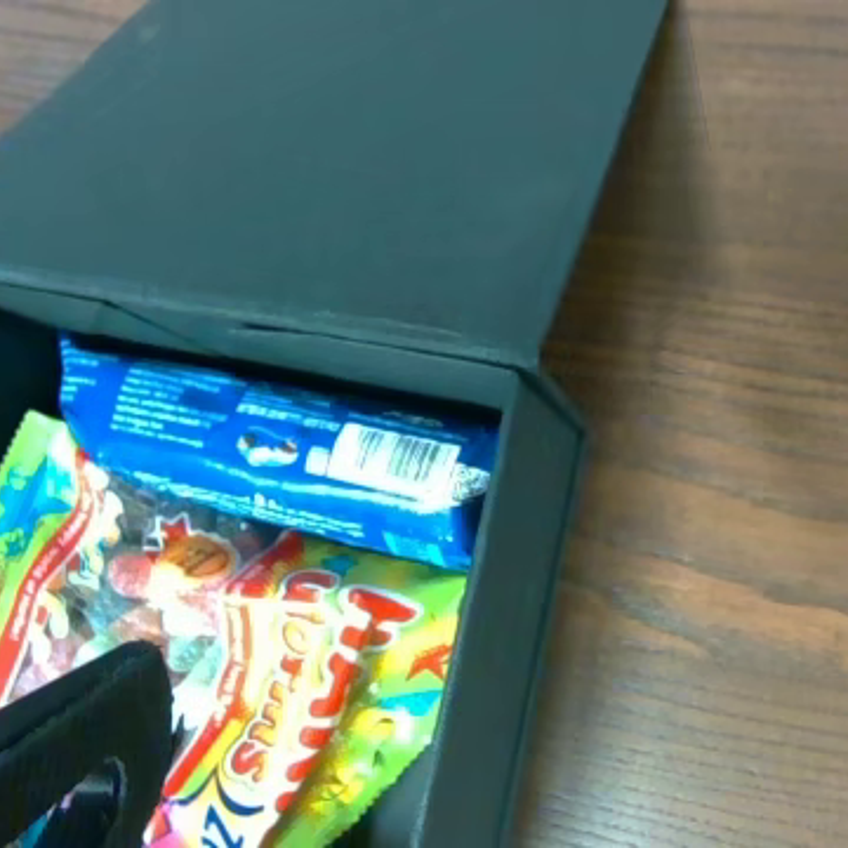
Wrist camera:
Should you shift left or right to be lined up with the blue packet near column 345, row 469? Confirmed: left.
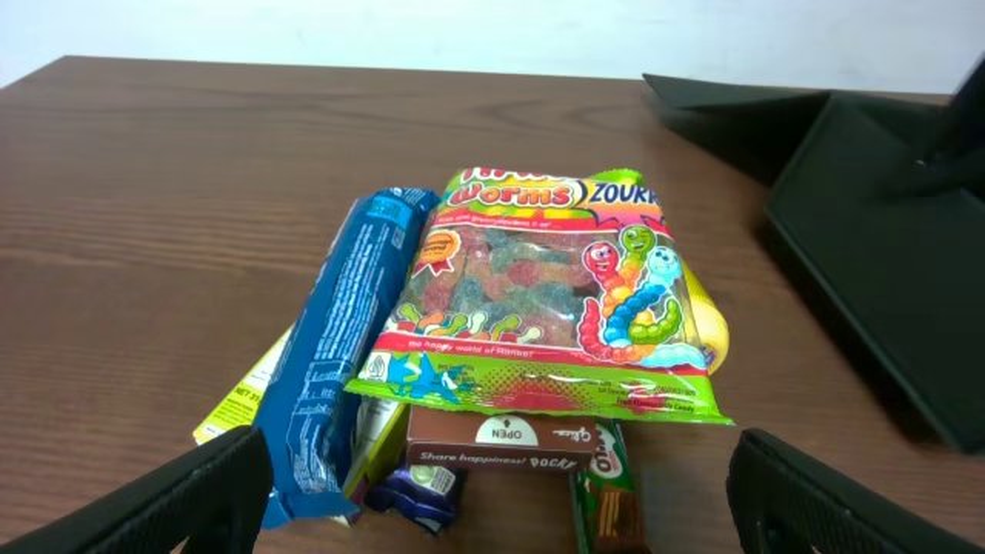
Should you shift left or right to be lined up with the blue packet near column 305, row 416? Confirmed: left.
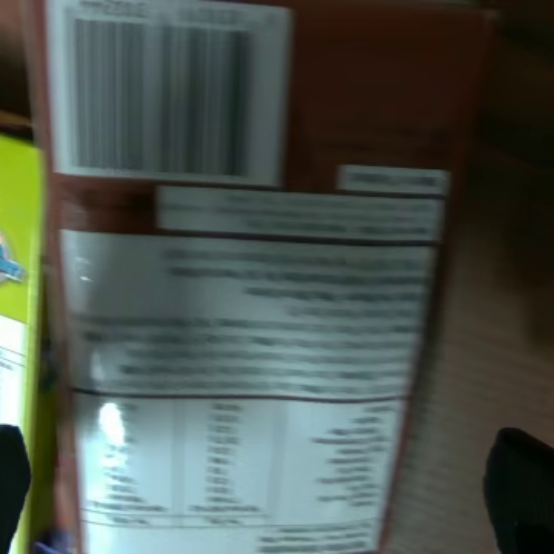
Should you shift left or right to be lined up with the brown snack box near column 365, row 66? Confirmed: right.
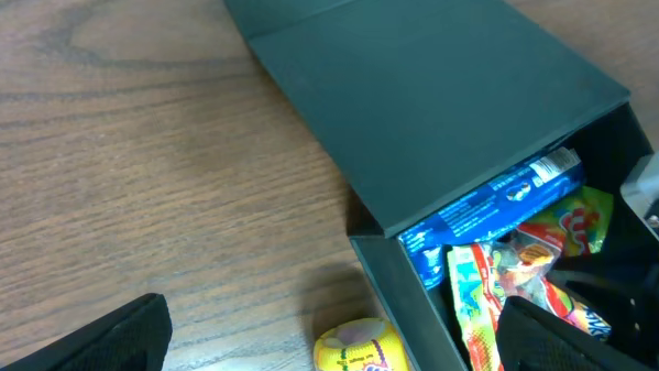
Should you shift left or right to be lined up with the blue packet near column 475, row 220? Confirmed: right.
